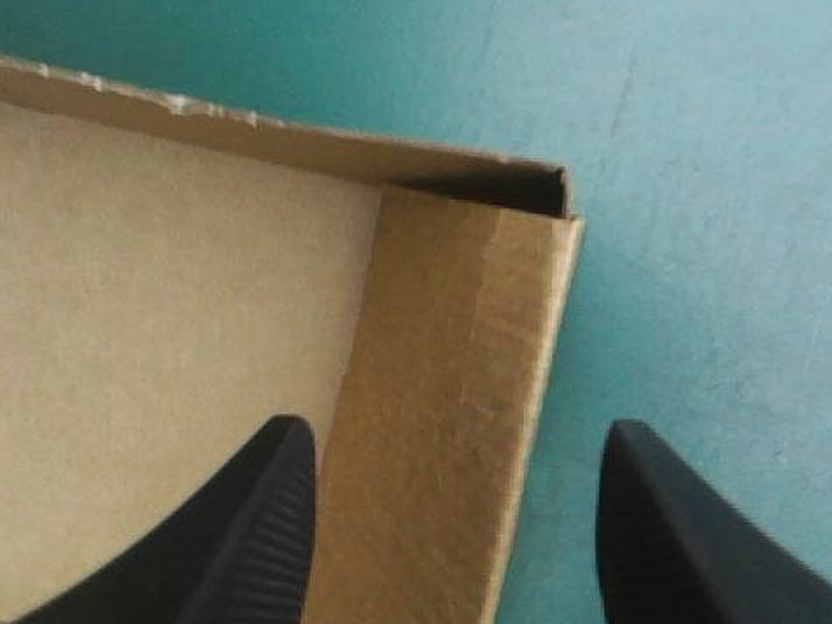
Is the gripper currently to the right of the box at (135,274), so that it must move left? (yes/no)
yes

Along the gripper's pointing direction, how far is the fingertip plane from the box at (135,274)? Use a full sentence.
The gripper's remaining advance to be level with the box at (135,274) is 6.7 inches.

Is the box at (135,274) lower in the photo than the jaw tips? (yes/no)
No.

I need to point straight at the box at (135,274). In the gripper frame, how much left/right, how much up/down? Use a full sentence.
Aligning the claw with the box at (135,274) in the gripper's frame takes 4.2 inches left and 1.5 inches down.

